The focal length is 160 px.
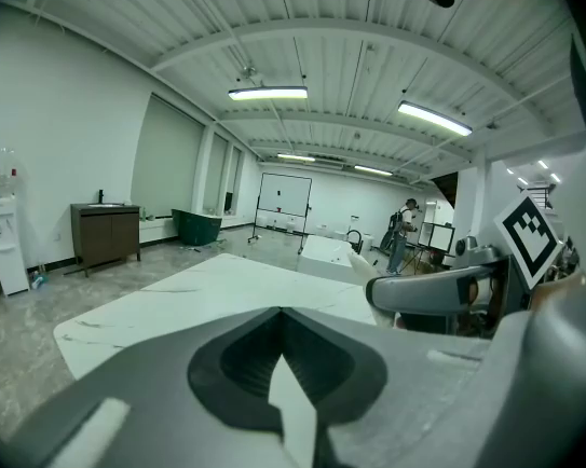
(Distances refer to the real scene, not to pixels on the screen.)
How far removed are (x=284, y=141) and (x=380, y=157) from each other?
2.76m

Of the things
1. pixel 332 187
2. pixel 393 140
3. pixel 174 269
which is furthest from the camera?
pixel 332 187

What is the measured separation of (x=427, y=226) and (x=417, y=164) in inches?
93.09

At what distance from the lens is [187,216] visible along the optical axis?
249.8cm

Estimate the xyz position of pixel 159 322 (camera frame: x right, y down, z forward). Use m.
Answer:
(-0.291, 0.204, 0.268)

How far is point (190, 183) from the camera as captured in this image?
3113 millimetres

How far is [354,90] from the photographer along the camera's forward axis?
1791 millimetres

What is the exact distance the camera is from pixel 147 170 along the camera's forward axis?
1.99 m

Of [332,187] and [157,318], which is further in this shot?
[332,187]

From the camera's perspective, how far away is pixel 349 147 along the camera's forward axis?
3.96 metres

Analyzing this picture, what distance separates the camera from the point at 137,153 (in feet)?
5.64

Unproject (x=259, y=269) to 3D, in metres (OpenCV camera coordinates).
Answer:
(-0.141, 0.151, 0.675)

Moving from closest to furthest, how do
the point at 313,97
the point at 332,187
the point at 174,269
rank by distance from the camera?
the point at 174,269
the point at 313,97
the point at 332,187

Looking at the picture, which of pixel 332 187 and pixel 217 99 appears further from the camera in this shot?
pixel 332 187

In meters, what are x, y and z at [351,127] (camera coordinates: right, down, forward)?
(1.114, -1.955, 2.599)

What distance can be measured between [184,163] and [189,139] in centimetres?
53.5

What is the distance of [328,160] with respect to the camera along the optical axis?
14.419 ft

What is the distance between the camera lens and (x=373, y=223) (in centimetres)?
485.8

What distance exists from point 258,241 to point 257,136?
298.7 cm

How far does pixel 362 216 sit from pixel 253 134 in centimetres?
403.4

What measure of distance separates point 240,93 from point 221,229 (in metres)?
3.51

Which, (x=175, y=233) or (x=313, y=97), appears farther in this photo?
(x=175, y=233)

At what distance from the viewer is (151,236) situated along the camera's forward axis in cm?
222.7
